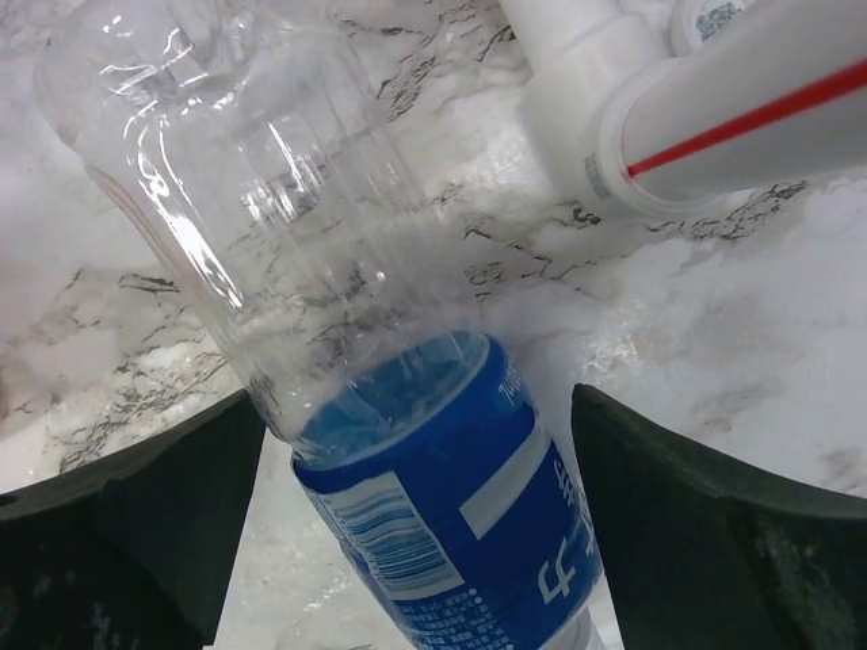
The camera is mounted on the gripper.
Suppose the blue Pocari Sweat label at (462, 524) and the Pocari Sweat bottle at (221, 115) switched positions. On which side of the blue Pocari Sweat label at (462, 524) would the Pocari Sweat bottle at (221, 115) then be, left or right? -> Right
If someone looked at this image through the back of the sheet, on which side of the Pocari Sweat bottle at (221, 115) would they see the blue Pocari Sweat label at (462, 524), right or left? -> Left
